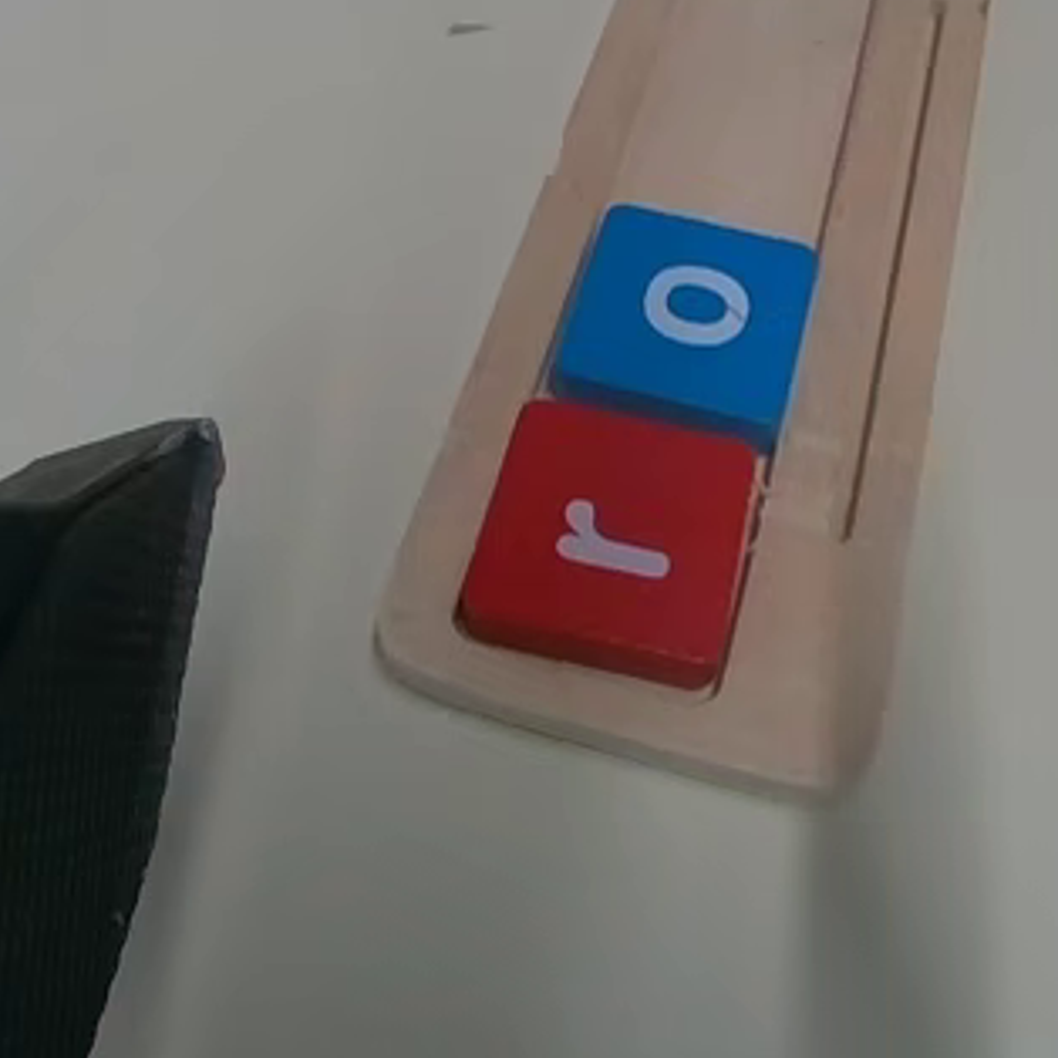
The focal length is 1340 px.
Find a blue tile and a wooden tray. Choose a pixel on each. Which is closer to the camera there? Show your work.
Blue tile: pixel (685, 321), depth ≈ 16.1 cm
Wooden tray: pixel (783, 69), depth ≈ 19.7 cm
Depths: 16.1 < 19.7
Closer to the camera: blue tile
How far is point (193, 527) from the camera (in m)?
0.10
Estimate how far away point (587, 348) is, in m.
0.16
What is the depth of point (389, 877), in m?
0.13
